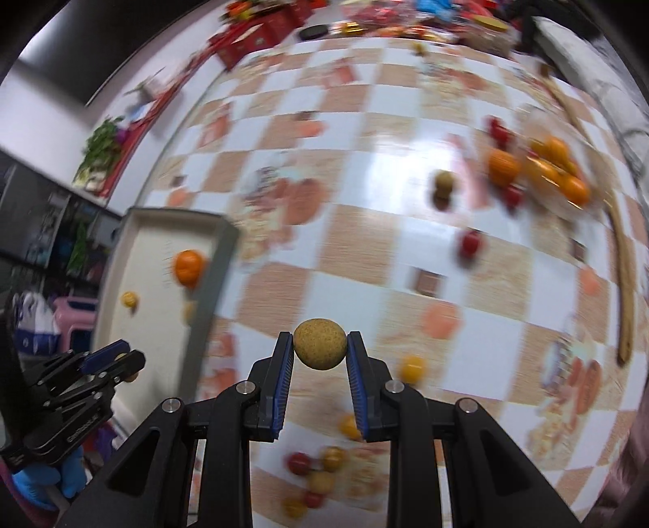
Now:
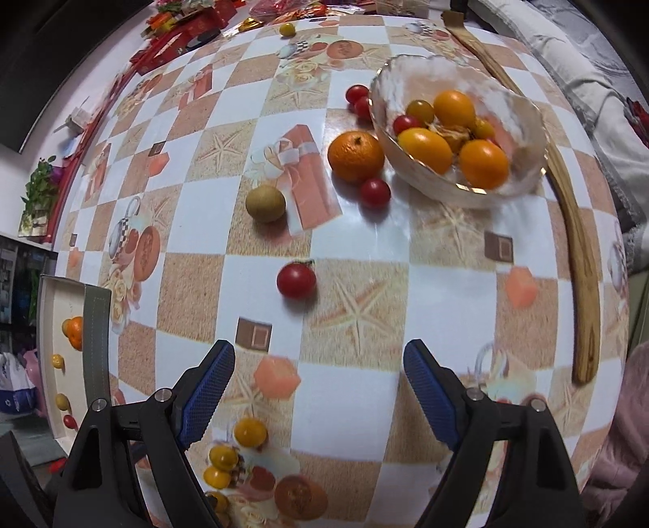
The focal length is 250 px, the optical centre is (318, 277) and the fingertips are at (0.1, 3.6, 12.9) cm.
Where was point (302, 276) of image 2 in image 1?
[477, 239]
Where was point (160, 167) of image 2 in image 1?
[314, 132]
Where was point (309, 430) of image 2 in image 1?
[461, 367]
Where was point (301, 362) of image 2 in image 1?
[463, 308]
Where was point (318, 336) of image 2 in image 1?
[476, 288]
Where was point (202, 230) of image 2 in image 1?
[374, 192]
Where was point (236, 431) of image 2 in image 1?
[397, 368]
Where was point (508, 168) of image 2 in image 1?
[587, 198]
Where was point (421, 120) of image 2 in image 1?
[539, 155]
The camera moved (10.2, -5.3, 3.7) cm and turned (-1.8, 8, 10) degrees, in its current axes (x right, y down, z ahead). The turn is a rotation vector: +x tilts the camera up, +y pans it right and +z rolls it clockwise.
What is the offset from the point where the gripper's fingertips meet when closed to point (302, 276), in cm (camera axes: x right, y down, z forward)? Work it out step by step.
Same point in image 1: (477, 239)
Lens distortion: too large to triangulate
Estimated depth ≈ 14.0 cm
Right of the camera = (x - centre x) × depth / focal length = (302 - 318) × 14.0 / 250 = -0.9 cm
Down from the camera = (y - centre y) × depth / focal length = (276 - 277) × 14.0 / 250 = -0.1 cm
From the fingertips = (right, down, depth) - fingertips = (-0.9, -0.1, 14.0) - (0.1, 3.6, 12.9) = (-1.0, -3.7, 1.1) cm
Would closing now pinch that exact spot? no
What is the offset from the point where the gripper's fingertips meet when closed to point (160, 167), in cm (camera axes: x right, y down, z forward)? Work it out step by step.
Same point in image 1: (314, 132)
Lens distortion: too large to triangulate
Estimated depth ≈ 21.2 cm
Right of the camera ≈ -17.1 cm
Down from the camera ≈ -11.9 cm
From the fingertips = (right, down, depth) - fingertips = (-17.1, -11.9, 21.2) - (0.1, 3.6, 12.9) = (-17.2, -15.5, 8.3) cm
Would closing now pinch that exact spot? no
